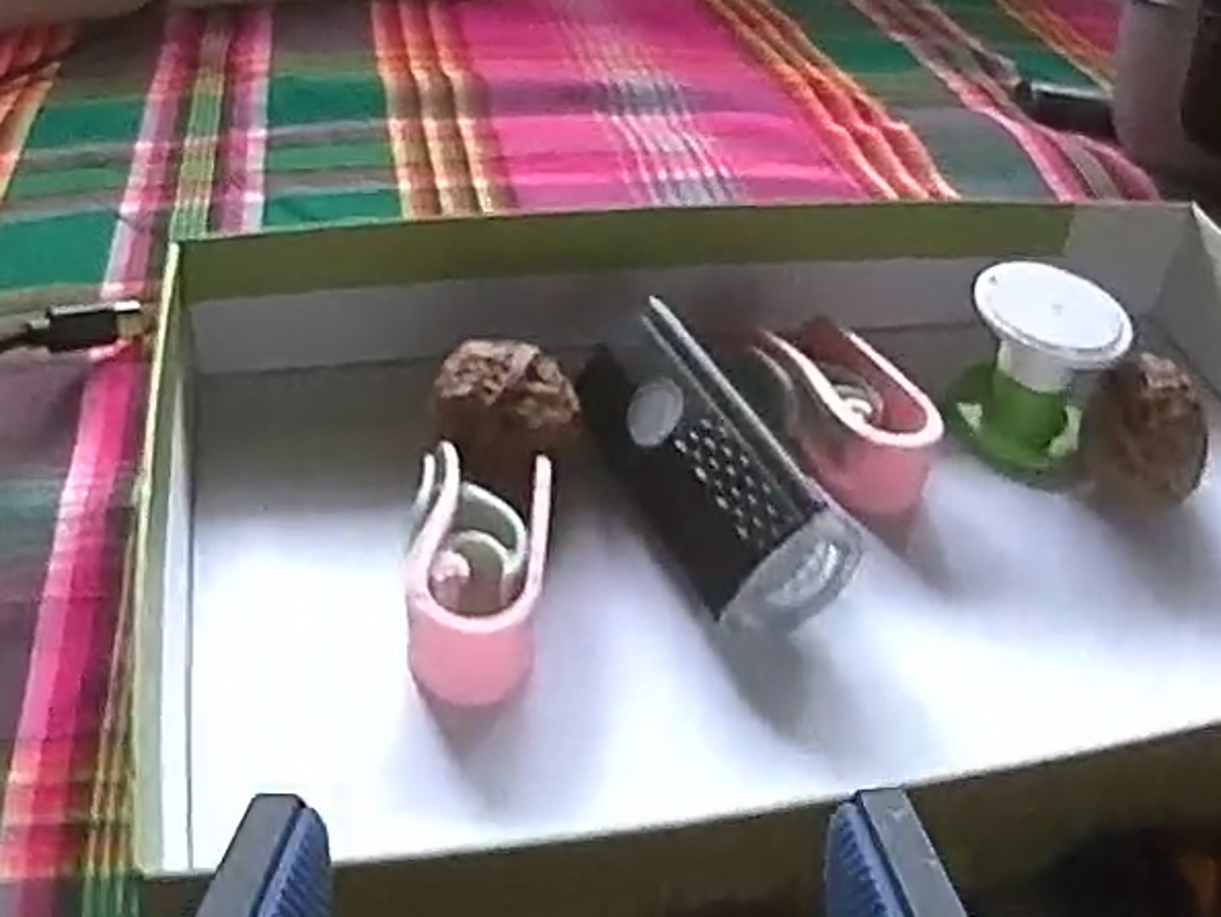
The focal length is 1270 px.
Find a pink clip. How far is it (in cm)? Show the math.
Position in the image: (467, 564)
Edge pixels: (405, 567), (541, 587)
Size in pixels = sqrt((541 - 405)^2 + (587 - 567)^2) = 137 px
Actual size ≈ 2.3 cm
Depth = focal length * actual size / size in pixels = 1270 * 2.3 / 137 = 21.3 cm
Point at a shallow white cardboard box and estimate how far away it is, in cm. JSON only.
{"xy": [1026, 658], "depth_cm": 21.8}
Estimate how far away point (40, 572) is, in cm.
22.1
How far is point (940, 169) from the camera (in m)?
0.365
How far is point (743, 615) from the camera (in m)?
0.210
